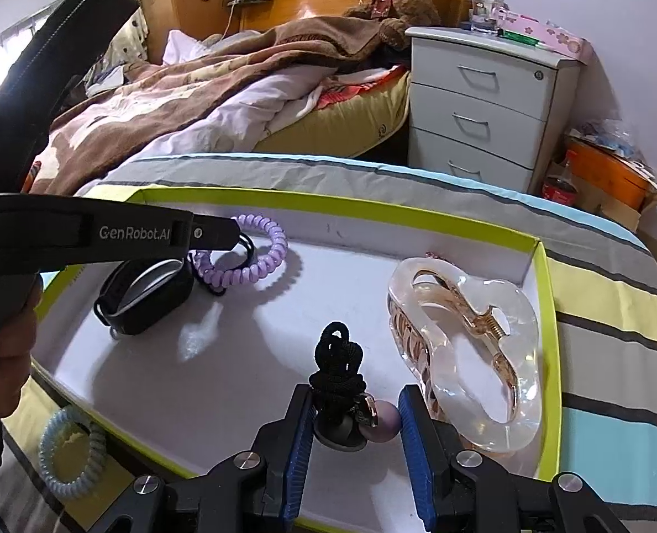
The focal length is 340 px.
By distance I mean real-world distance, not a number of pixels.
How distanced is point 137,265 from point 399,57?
978 millimetres

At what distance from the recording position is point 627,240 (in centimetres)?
19.7

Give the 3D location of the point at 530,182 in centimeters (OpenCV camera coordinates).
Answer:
(51.4, -23.6, 75.5)

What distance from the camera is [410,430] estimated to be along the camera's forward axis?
0.296 feet

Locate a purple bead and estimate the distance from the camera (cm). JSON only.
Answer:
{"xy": [382, 422], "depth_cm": 9.9}

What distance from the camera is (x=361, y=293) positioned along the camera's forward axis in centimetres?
17.6

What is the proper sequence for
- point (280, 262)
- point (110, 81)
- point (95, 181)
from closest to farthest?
1. point (280, 262)
2. point (95, 181)
3. point (110, 81)

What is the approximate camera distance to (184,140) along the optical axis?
0.542m

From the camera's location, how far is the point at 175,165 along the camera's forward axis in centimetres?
33.0

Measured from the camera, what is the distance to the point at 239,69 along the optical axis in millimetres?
818

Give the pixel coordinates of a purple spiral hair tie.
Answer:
(272,257)

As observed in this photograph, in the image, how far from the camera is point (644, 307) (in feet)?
0.492

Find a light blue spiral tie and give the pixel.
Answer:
[72, 459]

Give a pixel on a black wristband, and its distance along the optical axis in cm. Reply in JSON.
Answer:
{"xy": [147, 292], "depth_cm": 16.6}

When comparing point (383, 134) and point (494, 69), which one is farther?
point (383, 134)

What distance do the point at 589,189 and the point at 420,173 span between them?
0.848 m

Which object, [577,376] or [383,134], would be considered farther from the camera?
[383,134]

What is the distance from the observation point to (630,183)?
2.196 ft

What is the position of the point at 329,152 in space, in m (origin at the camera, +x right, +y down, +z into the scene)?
(0.000, -0.285, 0.816)

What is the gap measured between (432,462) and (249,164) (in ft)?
0.951

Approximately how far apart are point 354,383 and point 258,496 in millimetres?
55
